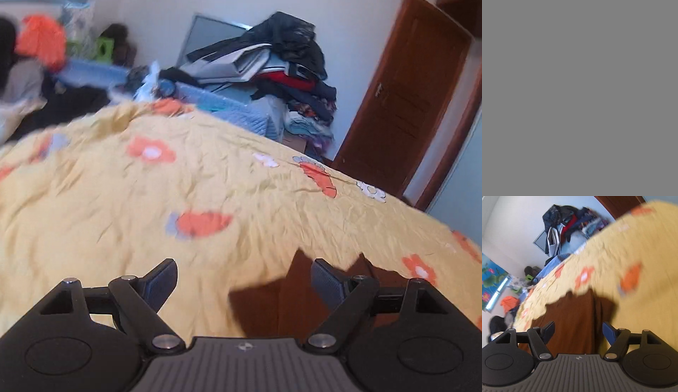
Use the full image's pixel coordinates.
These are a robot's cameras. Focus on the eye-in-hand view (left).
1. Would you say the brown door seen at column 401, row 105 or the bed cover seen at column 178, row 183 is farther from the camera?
The brown door.
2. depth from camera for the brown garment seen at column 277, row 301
27.7 cm.
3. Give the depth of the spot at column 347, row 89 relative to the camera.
223.3 cm.
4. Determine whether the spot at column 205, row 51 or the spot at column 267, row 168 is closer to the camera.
The spot at column 267, row 168.
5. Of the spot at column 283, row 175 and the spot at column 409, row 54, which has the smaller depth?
The spot at column 283, row 175.
